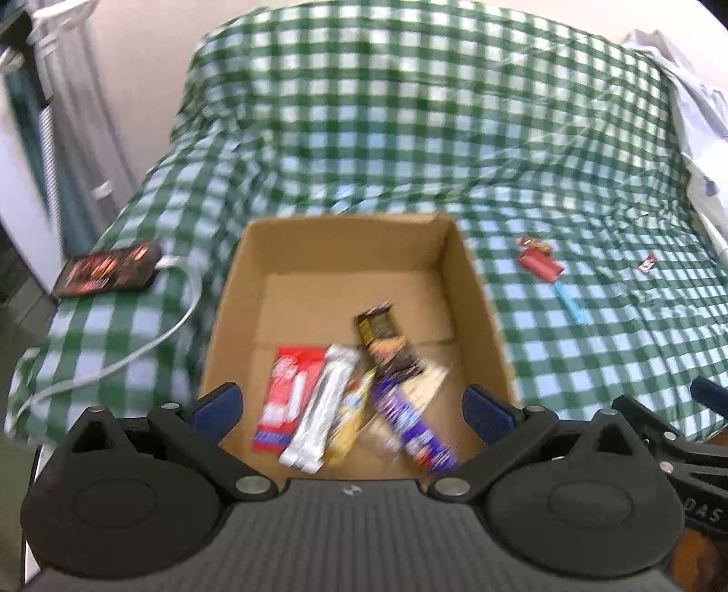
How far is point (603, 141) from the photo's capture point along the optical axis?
0.586m

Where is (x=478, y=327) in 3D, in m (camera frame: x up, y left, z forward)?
(-0.026, -0.137, 0.357)

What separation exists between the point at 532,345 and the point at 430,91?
51.7 cm

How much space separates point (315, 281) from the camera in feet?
1.613

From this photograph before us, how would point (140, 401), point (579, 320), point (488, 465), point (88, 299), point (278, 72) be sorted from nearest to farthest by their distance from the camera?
1. point (488, 465)
2. point (140, 401)
3. point (88, 299)
4. point (579, 320)
5. point (278, 72)

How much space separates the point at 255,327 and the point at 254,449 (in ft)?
0.545

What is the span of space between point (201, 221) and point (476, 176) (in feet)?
1.761

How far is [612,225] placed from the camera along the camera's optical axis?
60.5 cm

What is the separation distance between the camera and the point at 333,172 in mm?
677

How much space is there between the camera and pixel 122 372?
0.881 ft

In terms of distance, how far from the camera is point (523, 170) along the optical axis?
0.639m

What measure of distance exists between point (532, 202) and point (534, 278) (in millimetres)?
242

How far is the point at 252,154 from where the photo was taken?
60.0 centimetres

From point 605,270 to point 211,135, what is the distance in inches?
31.92

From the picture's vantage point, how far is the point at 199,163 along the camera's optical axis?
1.669ft

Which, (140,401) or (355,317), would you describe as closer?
(140,401)

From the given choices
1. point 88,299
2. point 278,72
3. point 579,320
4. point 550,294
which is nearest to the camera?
point 88,299

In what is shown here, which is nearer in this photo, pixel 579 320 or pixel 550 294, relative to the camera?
pixel 579 320

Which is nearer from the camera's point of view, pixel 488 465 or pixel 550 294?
pixel 488 465

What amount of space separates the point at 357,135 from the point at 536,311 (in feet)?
1.571

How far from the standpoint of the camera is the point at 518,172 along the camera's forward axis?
63.8cm

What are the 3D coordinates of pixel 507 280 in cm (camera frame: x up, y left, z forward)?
(4.0, -25.4, 52.3)

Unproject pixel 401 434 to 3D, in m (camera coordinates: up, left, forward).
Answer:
(-0.124, -0.044, 0.306)
